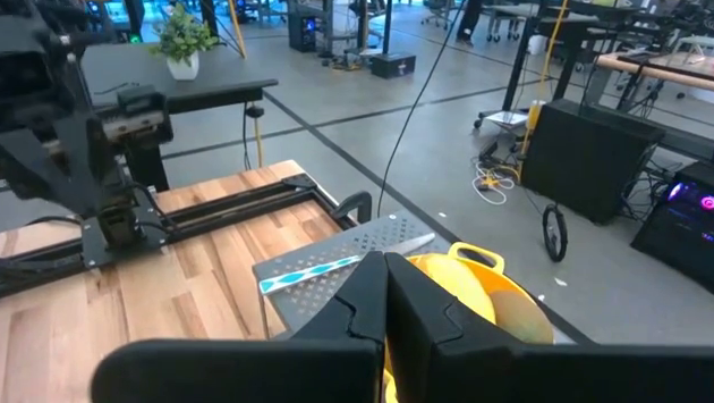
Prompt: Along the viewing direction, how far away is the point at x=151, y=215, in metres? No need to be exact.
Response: Around 0.67 metres

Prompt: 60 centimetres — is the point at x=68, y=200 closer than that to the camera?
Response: Yes

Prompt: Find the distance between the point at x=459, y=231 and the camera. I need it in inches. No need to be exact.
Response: Around 86 inches

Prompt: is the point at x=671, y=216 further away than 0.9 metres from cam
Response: Yes

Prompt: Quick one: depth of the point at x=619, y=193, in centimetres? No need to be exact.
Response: Around 215 centimetres

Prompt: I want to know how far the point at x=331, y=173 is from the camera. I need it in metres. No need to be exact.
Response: Around 2.66 metres

